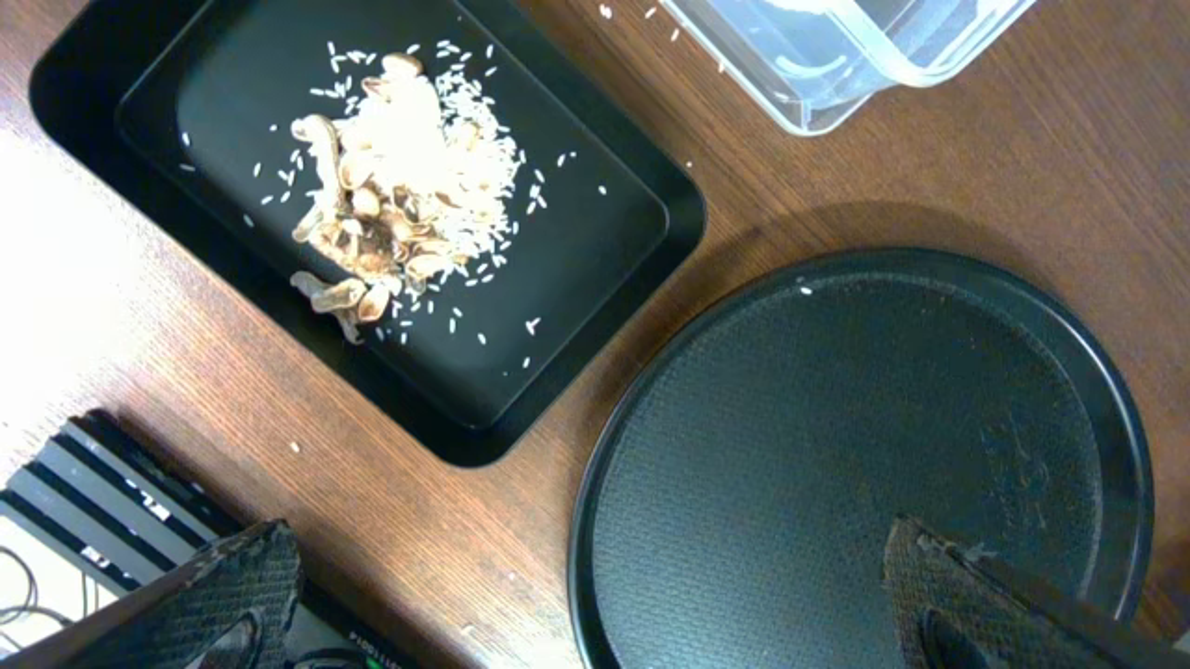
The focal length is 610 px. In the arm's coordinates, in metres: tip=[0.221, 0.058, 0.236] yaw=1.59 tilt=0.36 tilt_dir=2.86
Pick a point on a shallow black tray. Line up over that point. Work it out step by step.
Shallow black tray: pixel (158, 71)
Where the gripper would land: (545, 347)
Offset right in the image ≈ -0.196 m
Offset up in the image ≈ 0.142 m
Image right, in the arm's axes = (cos(yaw), sin(yaw)) = (cos(1.59), sin(1.59)) = (-0.019, 1.000)
Image up, in the arm's axes = (-sin(yaw), cos(yaw)) = (-1.000, -0.019)
Move = offset right · image right + offset up · image up = -0.196 · (-0.019, 1.000) + 0.142 · (-1.000, -0.019) = (-0.138, -0.199) m
Goal = tip + move = (0.221, 0.058) + (-0.138, -0.199) = (0.083, -0.141) m
Length of the move = √((-0.138)² + (-0.199)²) = 0.242 m
Lined up before the move (within 0.02 m)? 0.242 ≥ 0.02, so no
